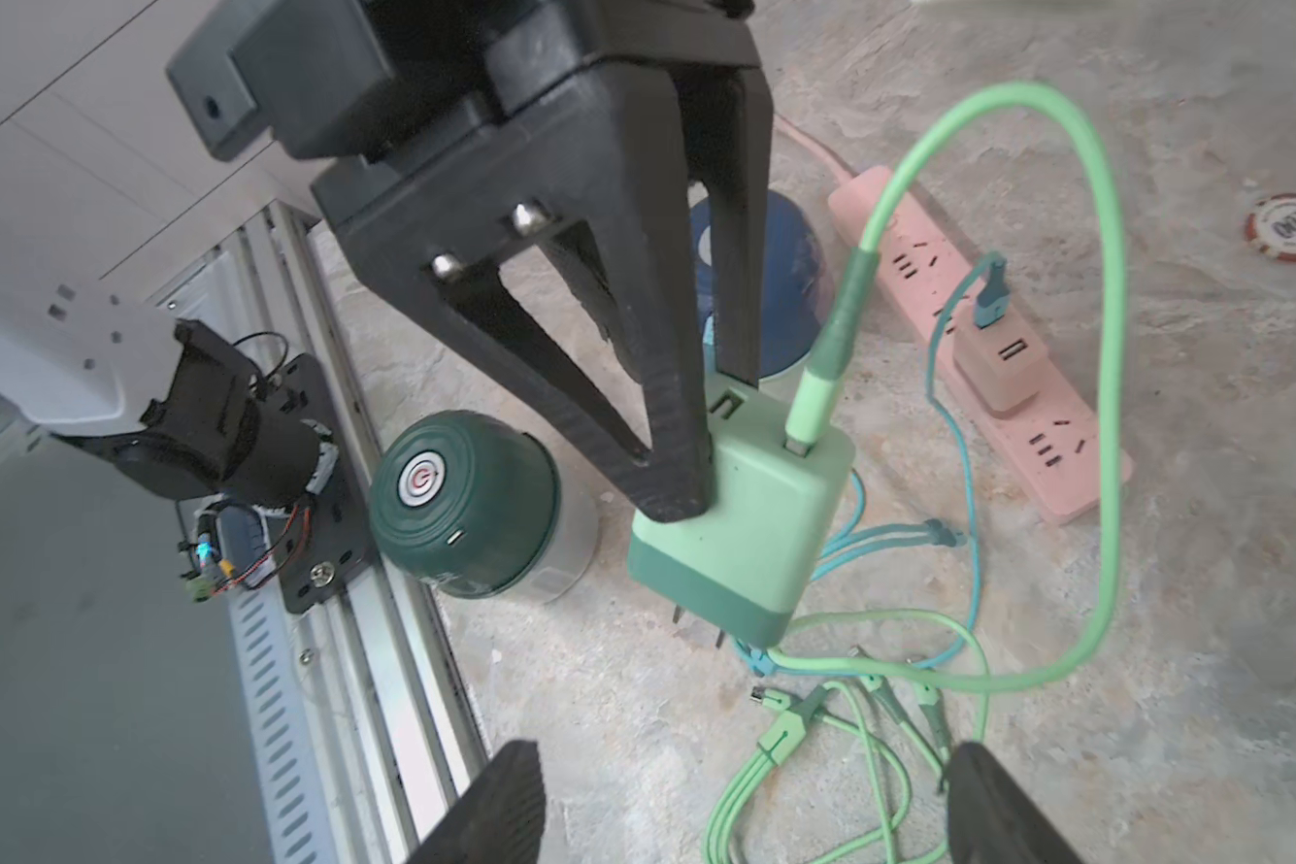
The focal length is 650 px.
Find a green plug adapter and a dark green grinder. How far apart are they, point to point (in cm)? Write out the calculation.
Green plug adapter: pixel (741, 517), depth ≈ 14.6 cm
Dark green grinder: pixel (464, 501), depth ≈ 31.5 cm
Difference in the image plane ≈ 13.3 cm
Depth difference = 31.5 − 14.6 = 16.9 cm
Straight-line distance = √(difference in the image plane² + depth difference²) = √(13.3² + 16.9²) = 21.5 cm
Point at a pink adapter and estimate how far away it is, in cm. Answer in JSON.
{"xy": [1003, 365], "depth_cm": 29.8}
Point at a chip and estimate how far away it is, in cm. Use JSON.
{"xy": [1292, 228], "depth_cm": 35.5}
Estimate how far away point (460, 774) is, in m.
0.378
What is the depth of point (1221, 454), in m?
0.327
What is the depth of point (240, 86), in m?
0.109
